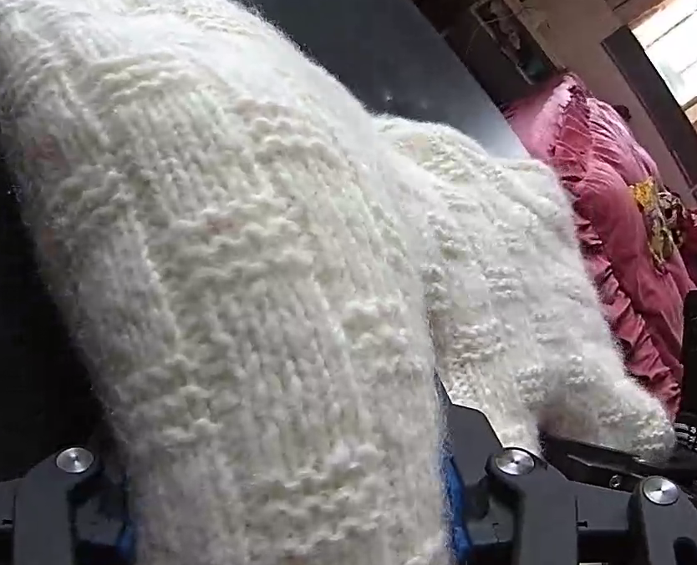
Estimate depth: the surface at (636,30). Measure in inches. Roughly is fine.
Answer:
85 inches
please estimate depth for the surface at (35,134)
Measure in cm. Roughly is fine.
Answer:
8 centimetres
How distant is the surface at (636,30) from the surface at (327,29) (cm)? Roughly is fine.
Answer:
260 centimetres
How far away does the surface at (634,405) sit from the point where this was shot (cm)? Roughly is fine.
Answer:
17 centimetres
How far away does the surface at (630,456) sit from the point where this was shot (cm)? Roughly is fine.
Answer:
16 centimetres
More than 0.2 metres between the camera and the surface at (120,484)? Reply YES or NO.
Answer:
NO
